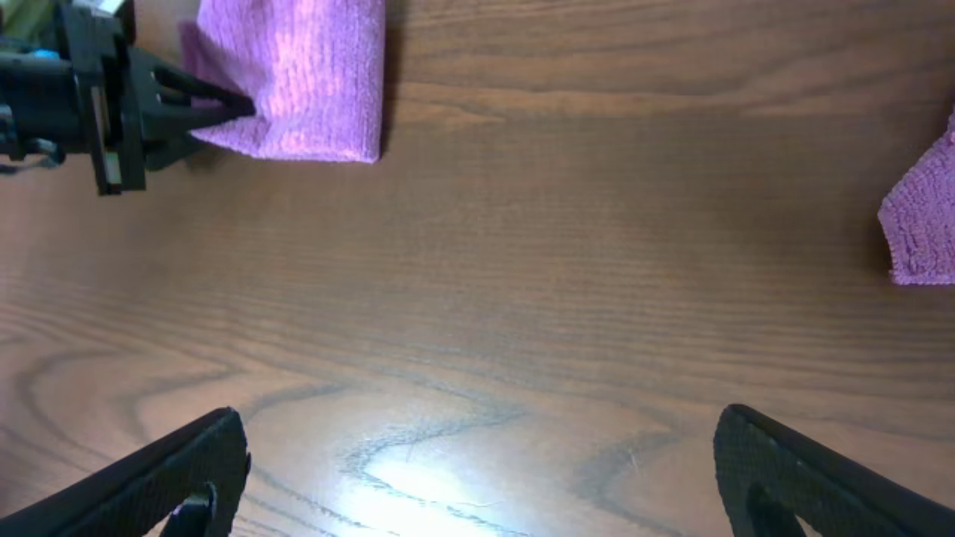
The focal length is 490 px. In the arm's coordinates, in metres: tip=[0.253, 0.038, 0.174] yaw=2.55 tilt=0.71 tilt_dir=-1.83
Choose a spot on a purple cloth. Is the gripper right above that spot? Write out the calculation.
Purple cloth: pixel (293, 51)
Spot straight below the gripper: (565, 405)
Gap right in the image ~ -0.165 m
Gap up in the image ~ 0.226 m
Image right, in the arm's axes = (cos(yaw), sin(yaw)) = (cos(2.55), sin(2.55)) = (-0.830, 0.558)
Image up, in the arm's axes = (-sin(yaw), cos(yaw)) = (-0.558, -0.830)
Move = gap right * image right + gap up * image up = -0.165 * (-0.830, 0.558) + 0.226 * (-0.558, -0.830) = (0.011, -0.280) m
Goal = tip + move = (0.253, 0.038) + (0.011, -0.280) = (0.264, -0.242) m
Distance to move = sqrt(0.011**2 + (-0.280)**2) = 0.280 m
Lined up (within 0.02 m)? 0.280 >= 0.02, so no
